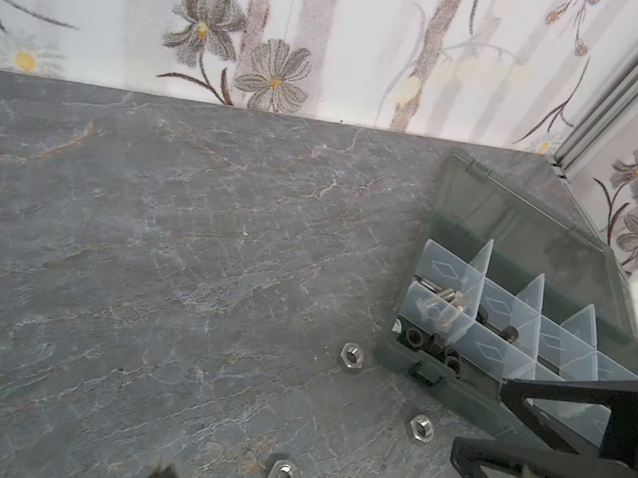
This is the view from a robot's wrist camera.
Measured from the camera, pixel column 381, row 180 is 58.6 cm away.
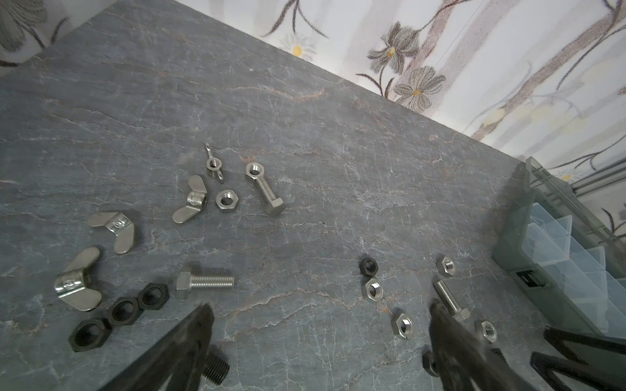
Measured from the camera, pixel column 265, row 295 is 23.7 cm away.
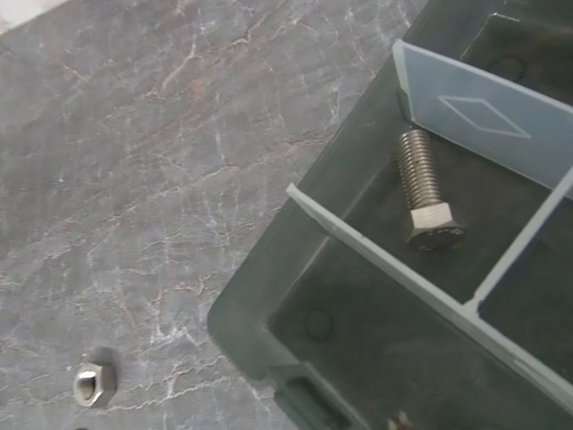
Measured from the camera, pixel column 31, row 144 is 33.6 cm away.
